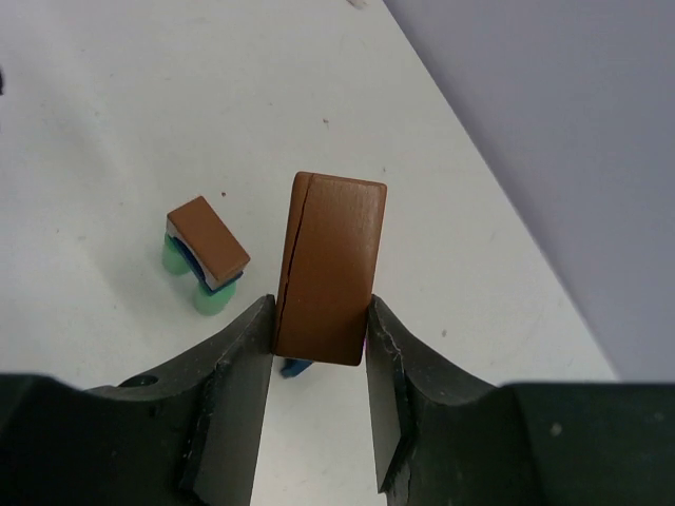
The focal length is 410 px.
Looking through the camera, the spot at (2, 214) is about 33.6 centimeters away.
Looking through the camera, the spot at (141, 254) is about 37.0 centimeters away.
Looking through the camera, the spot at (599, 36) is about 42.4 centimeters away.
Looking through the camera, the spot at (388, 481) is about 8.5 centimeters away.
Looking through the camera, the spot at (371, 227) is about 13.0 centimeters away.
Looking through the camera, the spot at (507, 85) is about 52.3 centimeters away.
